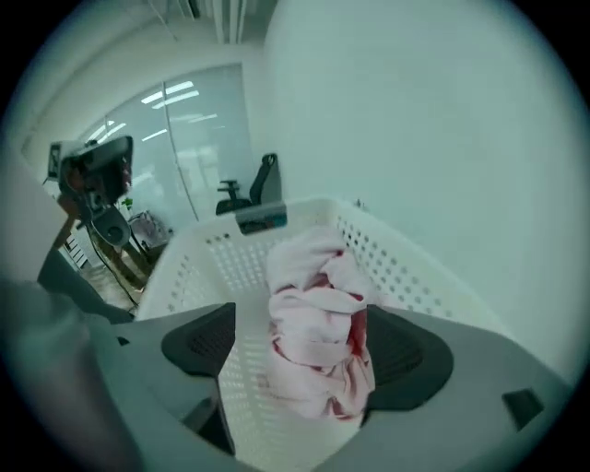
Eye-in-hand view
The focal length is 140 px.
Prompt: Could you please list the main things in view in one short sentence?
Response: In view are a gripper, a crumpled pink cloth, a white basket with holes, a dark office chair, glass panels, a pale wall and some robotic-looking equipment on the left.

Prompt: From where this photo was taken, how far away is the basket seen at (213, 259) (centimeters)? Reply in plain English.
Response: Close to 22 centimetres.

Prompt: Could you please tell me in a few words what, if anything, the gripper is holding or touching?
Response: A bunched pink cloth.

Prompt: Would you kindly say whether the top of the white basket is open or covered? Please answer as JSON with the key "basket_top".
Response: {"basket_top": "open"}

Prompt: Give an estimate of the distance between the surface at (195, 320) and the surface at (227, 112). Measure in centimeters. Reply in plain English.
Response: That's roughly 237 centimetres.

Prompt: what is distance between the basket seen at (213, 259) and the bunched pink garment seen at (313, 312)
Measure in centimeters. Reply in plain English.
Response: Approximately 18 centimetres.

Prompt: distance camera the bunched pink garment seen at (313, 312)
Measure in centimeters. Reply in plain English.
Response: It's about 15 centimetres away.

